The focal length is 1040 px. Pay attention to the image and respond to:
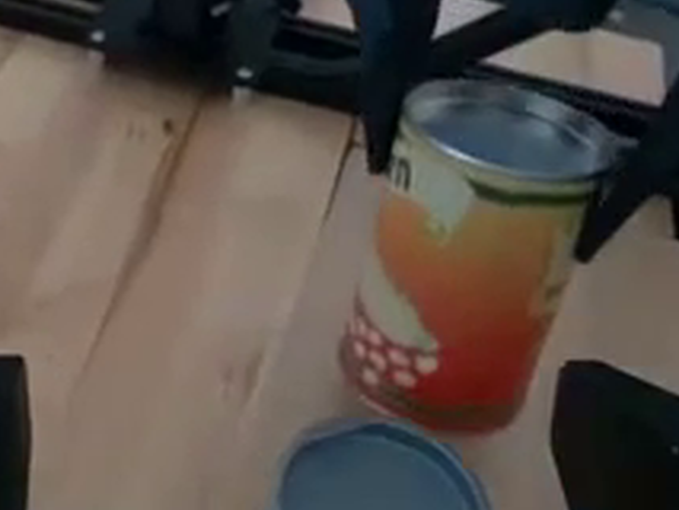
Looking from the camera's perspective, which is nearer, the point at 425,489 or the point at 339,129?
the point at 425,489

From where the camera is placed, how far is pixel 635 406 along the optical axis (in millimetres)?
96

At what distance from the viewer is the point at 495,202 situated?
12.30 inches

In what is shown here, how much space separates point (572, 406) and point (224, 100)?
0.654m

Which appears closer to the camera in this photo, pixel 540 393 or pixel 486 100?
pixel 486 100

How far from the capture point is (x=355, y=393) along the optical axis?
371 millimetres

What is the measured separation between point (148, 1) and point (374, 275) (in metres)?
0.458

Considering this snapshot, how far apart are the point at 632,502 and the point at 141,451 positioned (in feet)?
1.528

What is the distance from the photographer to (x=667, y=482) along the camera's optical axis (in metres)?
0.089

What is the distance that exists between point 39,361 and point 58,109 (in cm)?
21.4

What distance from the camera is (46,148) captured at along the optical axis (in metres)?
0.671

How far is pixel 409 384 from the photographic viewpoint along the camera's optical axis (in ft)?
1.156

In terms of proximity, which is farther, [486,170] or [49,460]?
[49,460]

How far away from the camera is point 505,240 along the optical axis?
0.318 meters

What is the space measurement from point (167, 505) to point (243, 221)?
208 millimetres

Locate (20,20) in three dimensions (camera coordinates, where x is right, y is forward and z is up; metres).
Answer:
(-0.238, 0.746, 0.175)

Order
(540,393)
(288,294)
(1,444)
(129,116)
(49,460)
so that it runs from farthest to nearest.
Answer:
1. (129,116)
2. (288,294)
3. (49,460)
4. (540,393)
5. (1,444)

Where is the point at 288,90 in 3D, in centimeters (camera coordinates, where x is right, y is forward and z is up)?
(-3.9, 75.2, 12.0)

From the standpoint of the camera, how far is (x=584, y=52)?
0.860 metres

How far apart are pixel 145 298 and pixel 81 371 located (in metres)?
0.065

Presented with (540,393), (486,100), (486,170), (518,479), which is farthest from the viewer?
(540,393)

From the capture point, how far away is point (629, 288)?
47.4 centimetres

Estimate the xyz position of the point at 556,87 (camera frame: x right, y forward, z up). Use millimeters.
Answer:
(162, 807, 128)
